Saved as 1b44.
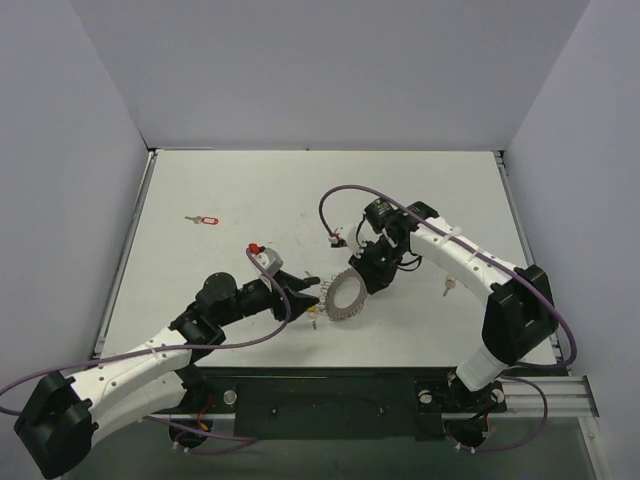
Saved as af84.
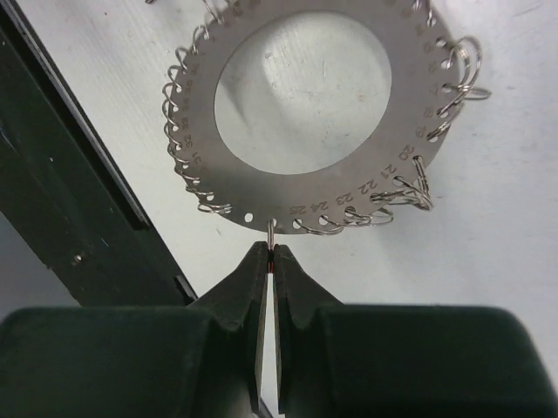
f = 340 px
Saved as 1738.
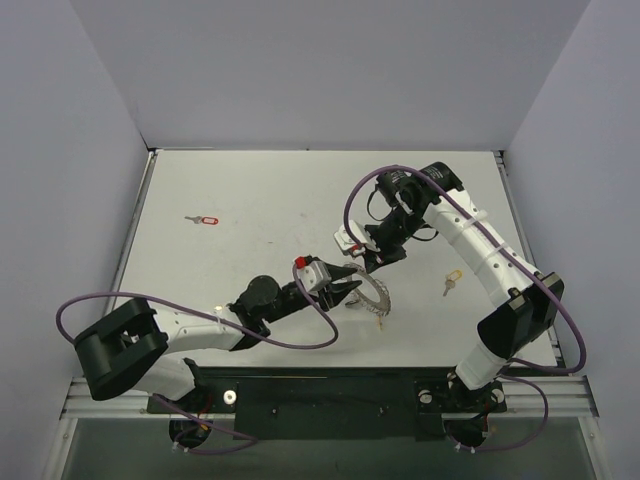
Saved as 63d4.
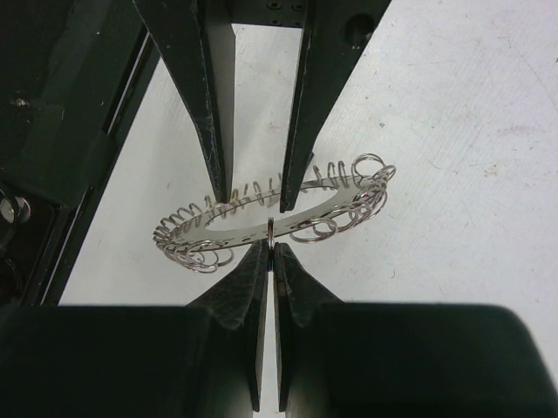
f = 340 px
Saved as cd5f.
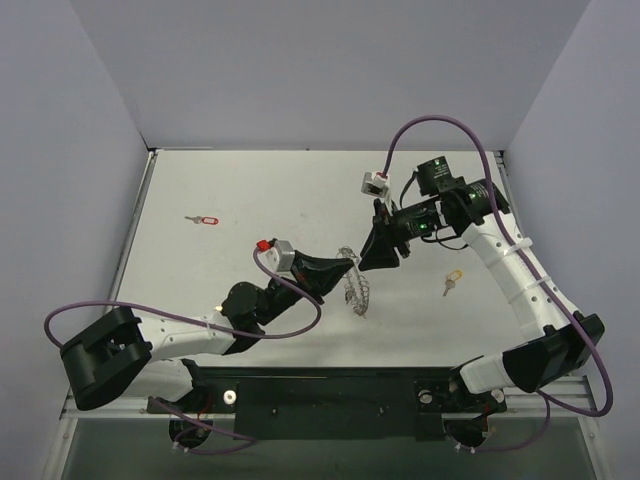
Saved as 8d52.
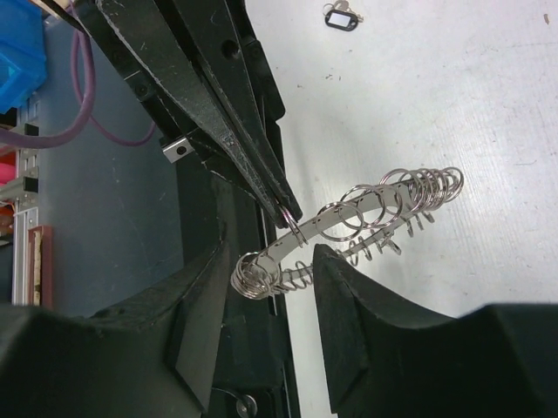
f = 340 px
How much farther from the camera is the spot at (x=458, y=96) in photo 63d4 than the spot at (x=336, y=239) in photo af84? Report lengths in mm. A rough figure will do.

84

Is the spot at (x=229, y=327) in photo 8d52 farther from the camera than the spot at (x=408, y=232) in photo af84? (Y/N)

Y

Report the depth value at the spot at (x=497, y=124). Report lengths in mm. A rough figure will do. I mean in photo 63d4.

345

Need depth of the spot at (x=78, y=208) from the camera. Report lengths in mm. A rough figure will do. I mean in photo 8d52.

650

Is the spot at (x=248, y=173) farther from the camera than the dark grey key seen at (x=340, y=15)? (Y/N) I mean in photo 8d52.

N

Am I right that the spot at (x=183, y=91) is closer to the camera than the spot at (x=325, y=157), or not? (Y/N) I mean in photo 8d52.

Y

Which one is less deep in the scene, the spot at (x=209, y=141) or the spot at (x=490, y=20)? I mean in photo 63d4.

spot at (x=209, y=141)

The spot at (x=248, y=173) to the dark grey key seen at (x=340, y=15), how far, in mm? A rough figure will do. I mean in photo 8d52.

404

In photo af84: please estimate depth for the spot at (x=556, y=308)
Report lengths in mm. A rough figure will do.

237

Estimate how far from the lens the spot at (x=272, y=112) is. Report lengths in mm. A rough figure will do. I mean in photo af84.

221

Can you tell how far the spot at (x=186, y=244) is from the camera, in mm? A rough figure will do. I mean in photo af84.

294

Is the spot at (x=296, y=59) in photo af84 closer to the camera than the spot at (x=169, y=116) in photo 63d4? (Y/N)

Y

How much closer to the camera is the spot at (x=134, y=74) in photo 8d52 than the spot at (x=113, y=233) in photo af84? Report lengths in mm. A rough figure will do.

142

